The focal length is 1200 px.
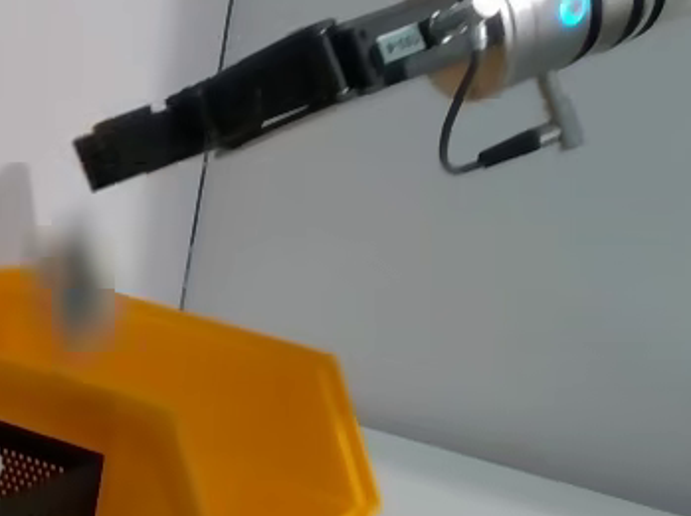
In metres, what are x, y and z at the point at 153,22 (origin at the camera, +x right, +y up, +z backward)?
(-0.119, 0.146, -0.742)

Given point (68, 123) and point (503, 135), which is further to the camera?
point (503, 135)

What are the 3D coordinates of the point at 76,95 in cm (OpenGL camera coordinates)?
(-15.1, 9.1, -67.0)

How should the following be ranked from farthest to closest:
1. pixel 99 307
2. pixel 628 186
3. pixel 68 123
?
pixel 628 186 → pixel 68 123 → pixel 99 307

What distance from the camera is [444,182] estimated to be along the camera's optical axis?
820mm

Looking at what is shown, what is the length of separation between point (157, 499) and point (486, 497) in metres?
0.363

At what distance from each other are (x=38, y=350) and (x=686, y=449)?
44.1cm

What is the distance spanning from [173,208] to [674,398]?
0.357 m

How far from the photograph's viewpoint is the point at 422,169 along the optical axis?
0.824 meters

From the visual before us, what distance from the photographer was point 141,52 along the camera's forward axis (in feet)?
2.412

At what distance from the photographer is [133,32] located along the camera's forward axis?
0.719 m

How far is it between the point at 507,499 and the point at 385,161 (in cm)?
24.3

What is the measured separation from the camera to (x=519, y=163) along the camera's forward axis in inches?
31.66

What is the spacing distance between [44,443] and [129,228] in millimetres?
394

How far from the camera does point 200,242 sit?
2.863ft

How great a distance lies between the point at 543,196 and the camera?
804 mm

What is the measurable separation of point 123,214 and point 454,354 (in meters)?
0.245

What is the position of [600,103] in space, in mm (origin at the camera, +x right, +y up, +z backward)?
(164, 100, -789)

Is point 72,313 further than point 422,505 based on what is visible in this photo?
No

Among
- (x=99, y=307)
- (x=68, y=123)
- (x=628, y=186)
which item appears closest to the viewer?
(x=99, y=307)

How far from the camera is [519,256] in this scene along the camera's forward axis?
811 mm

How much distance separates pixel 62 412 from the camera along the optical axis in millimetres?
421

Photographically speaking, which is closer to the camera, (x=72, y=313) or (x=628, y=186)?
(x=72, y=313)
